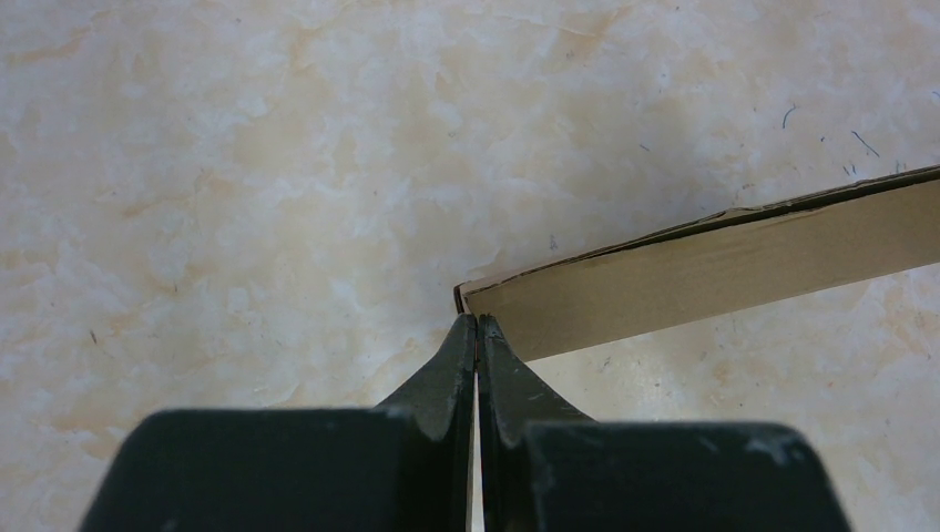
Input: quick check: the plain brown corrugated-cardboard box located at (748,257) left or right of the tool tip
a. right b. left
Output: a. right
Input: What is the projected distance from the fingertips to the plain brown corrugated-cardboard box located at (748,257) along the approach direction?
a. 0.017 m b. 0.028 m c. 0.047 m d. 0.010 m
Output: b. 0.028 m
